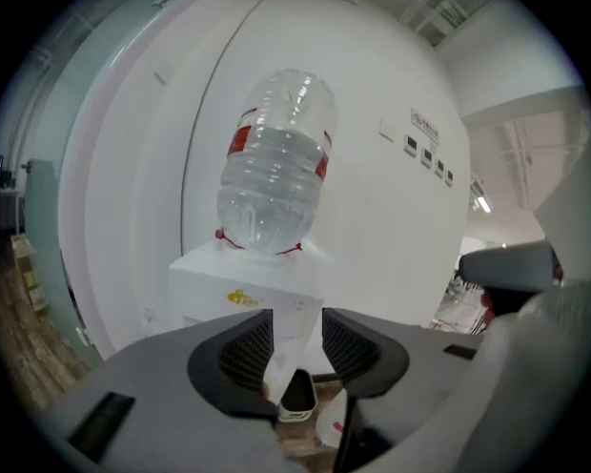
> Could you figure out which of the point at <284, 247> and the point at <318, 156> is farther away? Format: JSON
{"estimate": "point at <284, 247>"}
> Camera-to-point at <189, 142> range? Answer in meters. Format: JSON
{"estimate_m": 0.395}
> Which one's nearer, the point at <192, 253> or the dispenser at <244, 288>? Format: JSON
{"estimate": "dispenser at <244, 288>"}
